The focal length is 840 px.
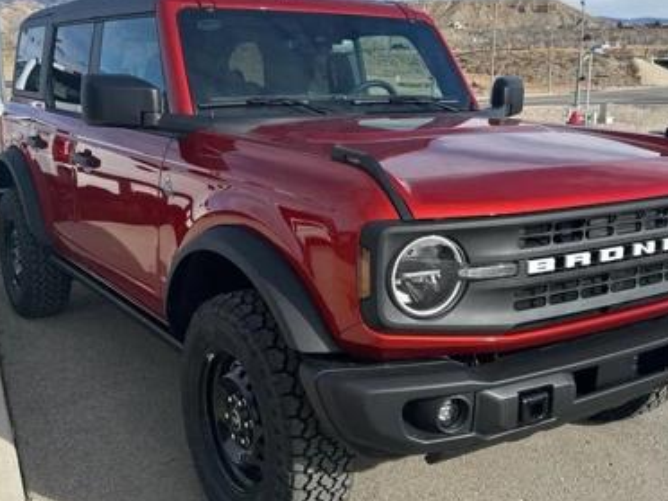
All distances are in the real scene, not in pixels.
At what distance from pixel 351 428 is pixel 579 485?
1.44 meters

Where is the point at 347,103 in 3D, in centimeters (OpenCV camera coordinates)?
(6, -67, 379)

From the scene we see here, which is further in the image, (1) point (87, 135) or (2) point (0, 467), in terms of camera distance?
(1) point (87, 135)

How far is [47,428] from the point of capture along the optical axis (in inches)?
154

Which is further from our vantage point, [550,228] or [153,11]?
[153,11]

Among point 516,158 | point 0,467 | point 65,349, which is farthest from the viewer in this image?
point 65,349

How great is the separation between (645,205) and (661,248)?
0.21m

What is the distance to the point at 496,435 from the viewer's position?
245 centimetres

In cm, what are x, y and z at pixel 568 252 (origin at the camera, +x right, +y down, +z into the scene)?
(72, 1, 255)

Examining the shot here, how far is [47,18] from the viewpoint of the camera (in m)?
5.12

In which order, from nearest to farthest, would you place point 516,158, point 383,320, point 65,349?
point 383,320, point 516,158, point 65,349

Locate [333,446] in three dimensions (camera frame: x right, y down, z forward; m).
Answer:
(0.00, 0.62, 2.67)

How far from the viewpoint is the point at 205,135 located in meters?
3.16

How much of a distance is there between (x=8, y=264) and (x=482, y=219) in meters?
4.25

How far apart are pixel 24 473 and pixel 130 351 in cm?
144

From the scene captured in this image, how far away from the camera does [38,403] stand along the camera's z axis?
4201 millimetres

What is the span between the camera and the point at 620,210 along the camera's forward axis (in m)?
2.63

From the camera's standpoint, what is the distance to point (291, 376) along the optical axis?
2.65 meters

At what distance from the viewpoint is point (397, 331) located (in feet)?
7.75

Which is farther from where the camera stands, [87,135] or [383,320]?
[87,135]

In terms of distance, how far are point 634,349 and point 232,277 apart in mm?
1434

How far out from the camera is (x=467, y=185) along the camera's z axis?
246 cm

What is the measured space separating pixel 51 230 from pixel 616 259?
11.2 ft
